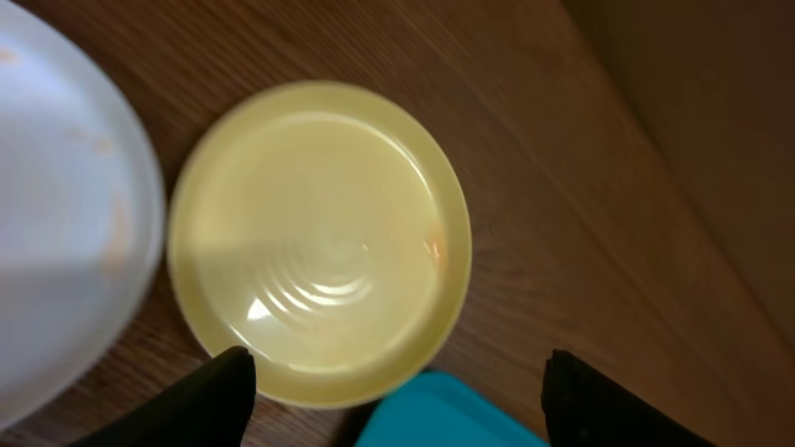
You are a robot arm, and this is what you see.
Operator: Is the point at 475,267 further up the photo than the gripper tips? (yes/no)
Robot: Yes.
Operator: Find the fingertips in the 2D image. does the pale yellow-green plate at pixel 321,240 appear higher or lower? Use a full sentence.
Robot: The pale yellow-green plate at pixel 321,240 is higher in the 2D image.
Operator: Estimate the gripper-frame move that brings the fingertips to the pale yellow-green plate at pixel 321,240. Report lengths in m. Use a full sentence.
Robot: The hand-frame displacement from the fingertips to the pale yellow-green plate at pixel 321,240 is 0.048 metres to the left, 0.045 metres down and 0.147 metres forward.
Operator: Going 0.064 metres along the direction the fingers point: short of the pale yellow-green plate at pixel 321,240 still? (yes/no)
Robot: yes
